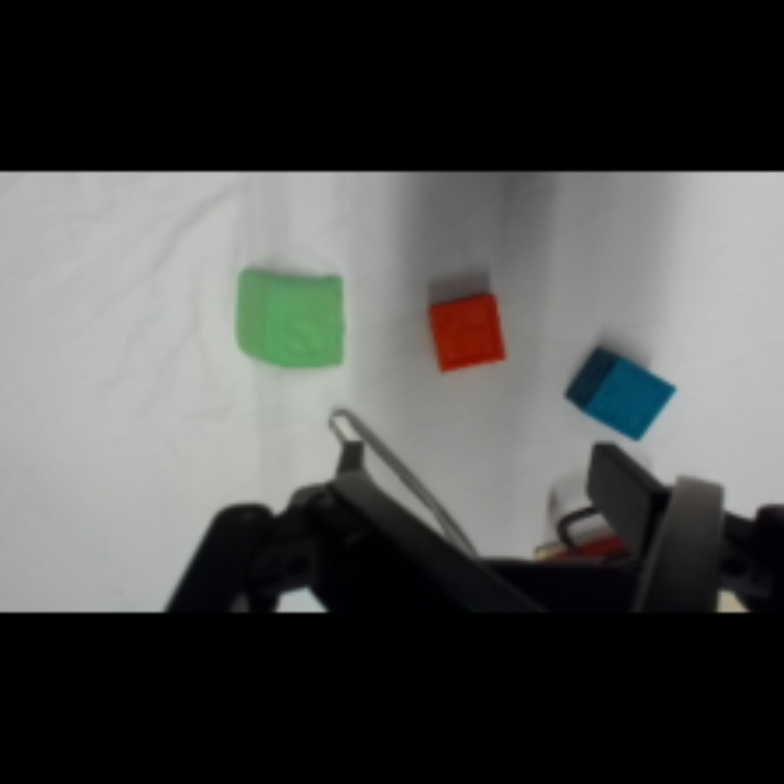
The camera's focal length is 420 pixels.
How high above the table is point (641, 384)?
Its height is 2.0 in.
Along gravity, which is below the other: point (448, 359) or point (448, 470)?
It's point (448, 470).
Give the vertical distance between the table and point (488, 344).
It's 2.0 in up.
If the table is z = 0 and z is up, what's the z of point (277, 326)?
Its height is 1.8 in.
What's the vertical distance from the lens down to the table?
The camera is at 16.4 in.
